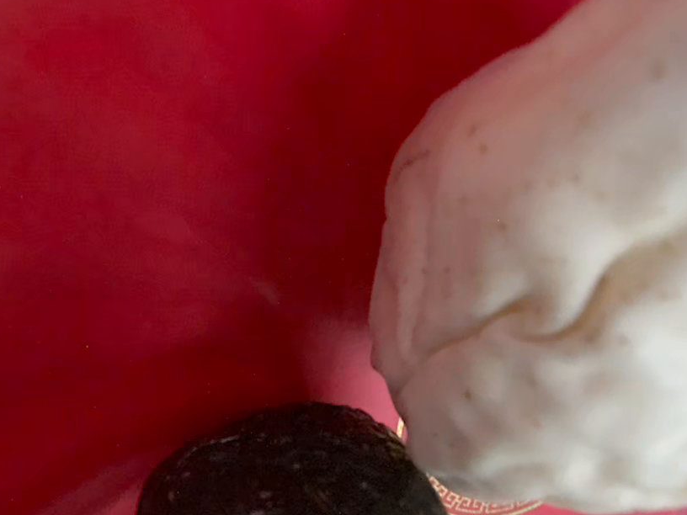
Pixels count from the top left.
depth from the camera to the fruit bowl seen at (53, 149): 0.06 metres.
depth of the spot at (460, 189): 0.07 metres.
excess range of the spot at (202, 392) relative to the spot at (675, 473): 0.04 metres.
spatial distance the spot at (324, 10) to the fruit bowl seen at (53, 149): 0.03 metres.
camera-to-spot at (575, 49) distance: 0.07 metres.
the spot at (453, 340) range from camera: 0.07 metres.
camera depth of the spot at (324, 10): 0.07 metres.
